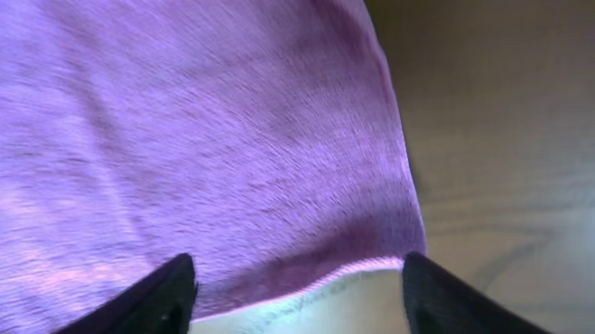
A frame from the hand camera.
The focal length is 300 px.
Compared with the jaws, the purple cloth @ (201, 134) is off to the left.
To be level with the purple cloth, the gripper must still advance 2.9 inches.
